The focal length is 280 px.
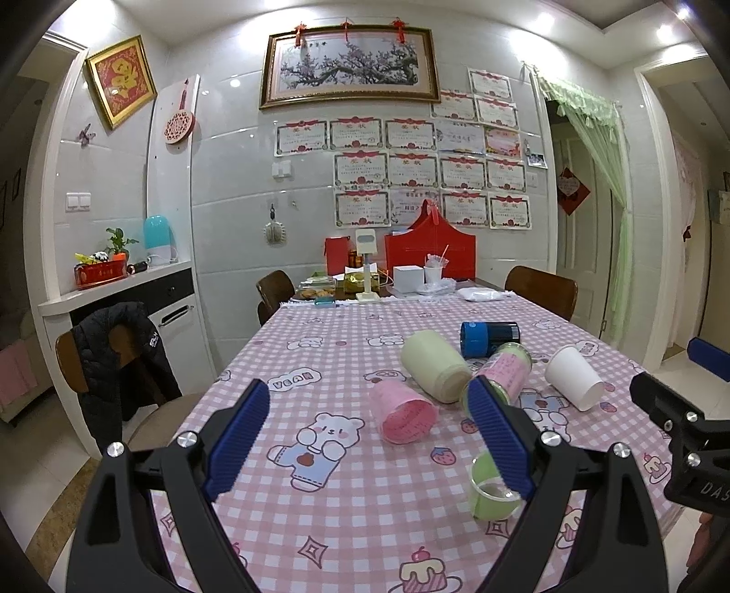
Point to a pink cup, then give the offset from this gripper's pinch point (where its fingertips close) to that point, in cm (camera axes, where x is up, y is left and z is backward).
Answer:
(401,412), offset (-8.1, -3.7, -15.7)

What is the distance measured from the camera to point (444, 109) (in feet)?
3.97

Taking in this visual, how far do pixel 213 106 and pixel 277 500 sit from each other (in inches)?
71.25

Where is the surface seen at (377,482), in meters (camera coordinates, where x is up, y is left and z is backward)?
(-0.178, -0.010, -0.243)

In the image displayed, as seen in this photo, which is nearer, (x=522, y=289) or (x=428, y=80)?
(x=522, y=289)

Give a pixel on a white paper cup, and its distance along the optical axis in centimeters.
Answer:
[574, 376], 30.6 centimeters

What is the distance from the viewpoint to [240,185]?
4.214 ft

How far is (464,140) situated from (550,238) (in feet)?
2.57

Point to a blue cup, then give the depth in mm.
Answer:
(489, 339), 468 mm

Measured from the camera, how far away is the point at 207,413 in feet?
1.12

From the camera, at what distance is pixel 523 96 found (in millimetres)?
1171

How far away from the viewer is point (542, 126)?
122.1 cm

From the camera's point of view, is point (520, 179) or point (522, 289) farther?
point (520, 179)

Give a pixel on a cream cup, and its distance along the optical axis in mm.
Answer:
(435,371), 356 mm

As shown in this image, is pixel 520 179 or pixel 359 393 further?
pixel 520 179

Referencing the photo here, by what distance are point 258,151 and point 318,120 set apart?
13.88 inches

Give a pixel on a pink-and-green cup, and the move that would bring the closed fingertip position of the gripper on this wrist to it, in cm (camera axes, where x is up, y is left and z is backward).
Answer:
(503, 371), offset (-4.8, -17.1, -18.6)

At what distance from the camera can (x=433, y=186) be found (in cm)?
132.9

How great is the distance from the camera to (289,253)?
1.39 m

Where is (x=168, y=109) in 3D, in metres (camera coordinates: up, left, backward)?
(1.193, 1.211, -1.059)

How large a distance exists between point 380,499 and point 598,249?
249.4cm

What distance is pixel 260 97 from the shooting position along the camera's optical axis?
1.14 m
